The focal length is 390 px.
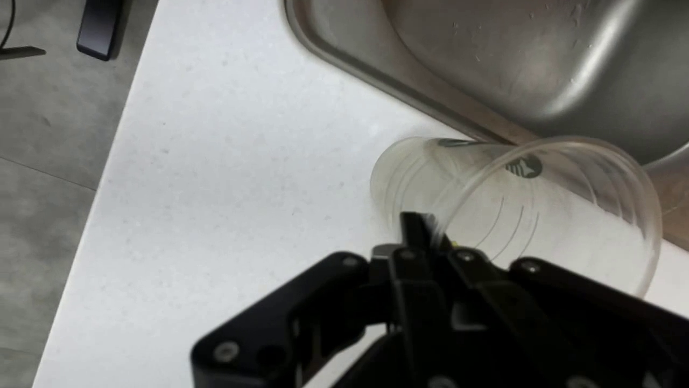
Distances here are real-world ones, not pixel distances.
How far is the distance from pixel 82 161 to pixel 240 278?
1.031m

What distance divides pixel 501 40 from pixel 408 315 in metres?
0.457

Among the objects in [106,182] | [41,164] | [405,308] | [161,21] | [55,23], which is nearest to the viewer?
[405,308]

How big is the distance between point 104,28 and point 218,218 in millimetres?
940

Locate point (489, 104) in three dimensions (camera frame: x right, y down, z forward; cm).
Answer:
(17.1, -11.0, 47.4)

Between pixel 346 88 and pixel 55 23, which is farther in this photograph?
pixel 55 23

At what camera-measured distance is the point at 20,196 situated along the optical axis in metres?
1.079

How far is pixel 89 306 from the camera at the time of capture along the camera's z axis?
0.284 meters

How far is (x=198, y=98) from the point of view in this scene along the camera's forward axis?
0.246m

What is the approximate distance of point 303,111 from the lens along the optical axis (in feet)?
0.855

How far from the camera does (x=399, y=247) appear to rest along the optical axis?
0.134 meters

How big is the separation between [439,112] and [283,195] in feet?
0.421

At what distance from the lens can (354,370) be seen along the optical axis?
8.4 cm

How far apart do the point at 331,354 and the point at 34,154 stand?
1259 millimetres

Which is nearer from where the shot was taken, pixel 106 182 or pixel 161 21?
pixel 161 21

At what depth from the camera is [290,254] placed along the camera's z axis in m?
0.296

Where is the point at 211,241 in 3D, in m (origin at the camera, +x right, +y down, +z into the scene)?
(-0.096, 0.032, 0.281)

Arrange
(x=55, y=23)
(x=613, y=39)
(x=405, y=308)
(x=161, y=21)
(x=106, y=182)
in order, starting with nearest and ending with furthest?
(x=405, y=308) → (x=161, y=21) → (x=106, y=182) → (x=613, y=39) → (x=55, y=23)

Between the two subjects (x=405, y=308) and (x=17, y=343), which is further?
(x=17, y=343)

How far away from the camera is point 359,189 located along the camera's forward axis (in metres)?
0.288

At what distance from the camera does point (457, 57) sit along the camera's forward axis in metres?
0.455

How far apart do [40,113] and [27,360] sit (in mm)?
793

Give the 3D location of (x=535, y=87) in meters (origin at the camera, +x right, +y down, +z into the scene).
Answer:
(0.234, -0.134, 0.490)
